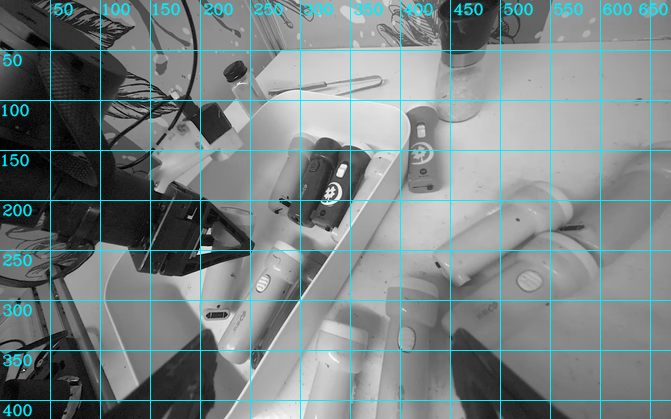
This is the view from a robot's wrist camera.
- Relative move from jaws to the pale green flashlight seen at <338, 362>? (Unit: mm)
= right 3, then down 110, then forward 60
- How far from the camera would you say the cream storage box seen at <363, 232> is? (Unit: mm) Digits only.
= 250
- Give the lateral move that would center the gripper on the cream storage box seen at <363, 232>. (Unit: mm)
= right 30
